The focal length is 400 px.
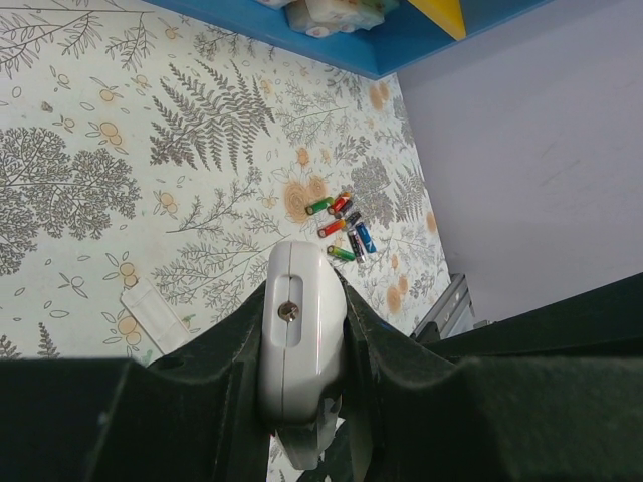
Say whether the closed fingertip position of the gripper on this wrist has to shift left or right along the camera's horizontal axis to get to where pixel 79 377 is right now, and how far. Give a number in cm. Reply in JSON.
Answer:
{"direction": "left", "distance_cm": 1.9}

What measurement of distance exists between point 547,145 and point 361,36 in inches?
13.62

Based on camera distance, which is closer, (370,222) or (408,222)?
(370,222)

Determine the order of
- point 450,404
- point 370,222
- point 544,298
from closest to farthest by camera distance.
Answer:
point 450,404 < point 370,222 < point 544,298

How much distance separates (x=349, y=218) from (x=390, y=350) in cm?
40.0

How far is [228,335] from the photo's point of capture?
0.092 meters

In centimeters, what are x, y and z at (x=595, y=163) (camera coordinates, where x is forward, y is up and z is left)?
(60.4, 12.6, -43.7)

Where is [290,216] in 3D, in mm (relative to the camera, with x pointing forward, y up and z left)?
(400, 29, 23)

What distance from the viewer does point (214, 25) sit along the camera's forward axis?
0.356 m

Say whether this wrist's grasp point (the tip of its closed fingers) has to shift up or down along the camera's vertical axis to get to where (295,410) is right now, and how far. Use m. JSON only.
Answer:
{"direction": "down", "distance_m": 0.019}

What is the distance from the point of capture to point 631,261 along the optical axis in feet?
2.021

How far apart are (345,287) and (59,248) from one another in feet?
0.615

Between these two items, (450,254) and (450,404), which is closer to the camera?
(450,404)

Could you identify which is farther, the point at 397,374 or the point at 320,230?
the point at 320,230

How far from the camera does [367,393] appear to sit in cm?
7.1

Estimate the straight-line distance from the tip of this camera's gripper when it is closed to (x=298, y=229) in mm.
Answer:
260

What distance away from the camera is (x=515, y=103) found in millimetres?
639

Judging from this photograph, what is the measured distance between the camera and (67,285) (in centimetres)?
23.1

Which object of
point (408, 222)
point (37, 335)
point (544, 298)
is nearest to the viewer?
point (37, 335)

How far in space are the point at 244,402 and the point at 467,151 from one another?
2.361 feet

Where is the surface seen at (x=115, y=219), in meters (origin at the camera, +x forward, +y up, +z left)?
(0.259, 0.017, 0.131)

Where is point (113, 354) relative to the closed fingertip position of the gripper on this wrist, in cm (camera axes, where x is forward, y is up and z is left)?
(9.6, -5.1, 12.4)

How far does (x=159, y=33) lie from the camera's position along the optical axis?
0.307m

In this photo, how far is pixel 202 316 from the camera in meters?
0.301

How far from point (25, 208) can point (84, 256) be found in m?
0.041

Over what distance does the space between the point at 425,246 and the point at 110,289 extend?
1.713 feet

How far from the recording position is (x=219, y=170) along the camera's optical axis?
1.101ft
